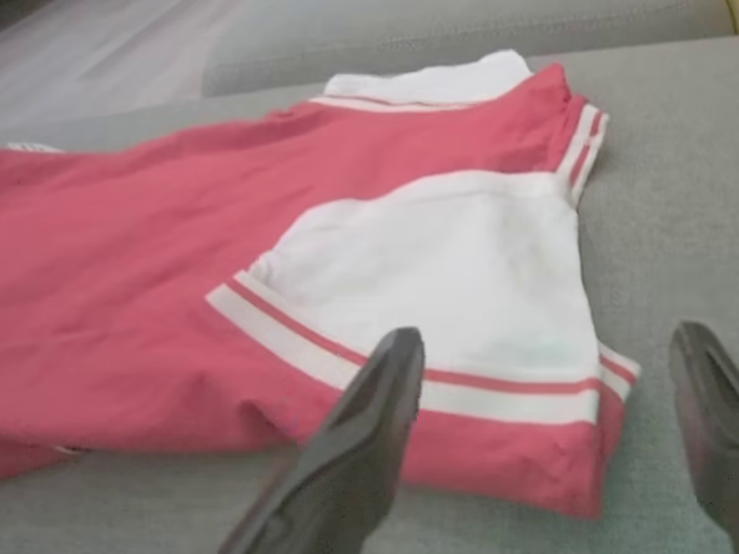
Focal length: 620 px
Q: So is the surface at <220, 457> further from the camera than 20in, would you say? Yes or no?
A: No.
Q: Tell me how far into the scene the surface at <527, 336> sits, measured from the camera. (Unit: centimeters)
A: Approx. 18.7cm.
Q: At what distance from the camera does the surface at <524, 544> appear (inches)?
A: Approx. 6.6in.
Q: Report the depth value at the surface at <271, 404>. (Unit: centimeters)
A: Approx. 20.6cm.
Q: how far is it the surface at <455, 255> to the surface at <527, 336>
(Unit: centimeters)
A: Approx. 4.9cm.
